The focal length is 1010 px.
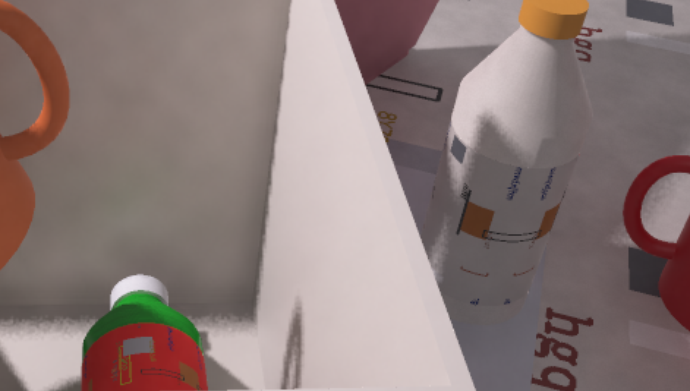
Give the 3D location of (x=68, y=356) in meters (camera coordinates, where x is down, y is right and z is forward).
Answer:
(0.083, -0.143, 0.508)

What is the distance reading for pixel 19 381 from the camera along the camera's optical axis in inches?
19.31

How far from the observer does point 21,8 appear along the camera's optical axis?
0.425 metres

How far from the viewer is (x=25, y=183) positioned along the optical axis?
39.2 cm

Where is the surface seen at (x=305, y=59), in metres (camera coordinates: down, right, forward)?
(-0.056, -0.016, 0.414)

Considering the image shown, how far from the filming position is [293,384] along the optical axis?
0.436 meters

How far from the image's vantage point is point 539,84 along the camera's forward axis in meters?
0.498

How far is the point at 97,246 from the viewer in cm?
51.6

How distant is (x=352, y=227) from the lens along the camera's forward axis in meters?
0.335

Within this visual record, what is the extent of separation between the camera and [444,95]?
773 mm

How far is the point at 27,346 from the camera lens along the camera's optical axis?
1.671 feet
